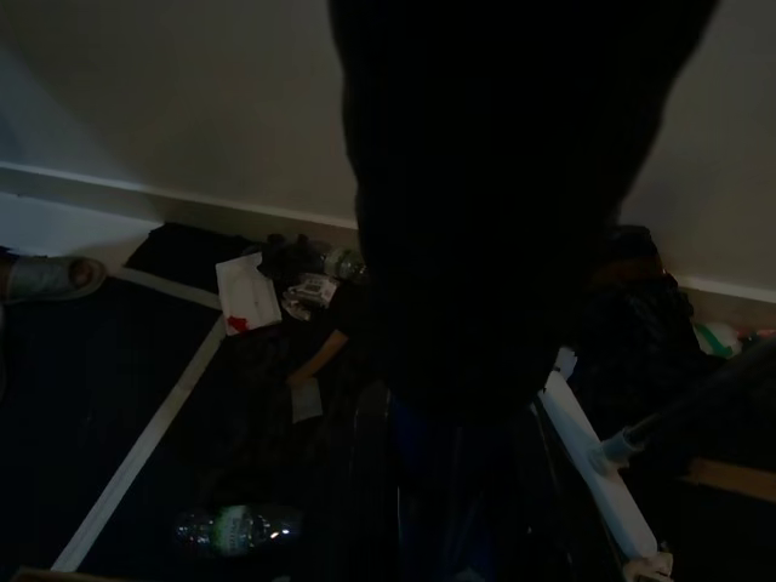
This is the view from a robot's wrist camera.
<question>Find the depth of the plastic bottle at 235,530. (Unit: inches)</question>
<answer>Around 24.7 in.</answer>
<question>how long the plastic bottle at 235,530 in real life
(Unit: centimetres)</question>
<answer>Around 16.6 cm.</answer>
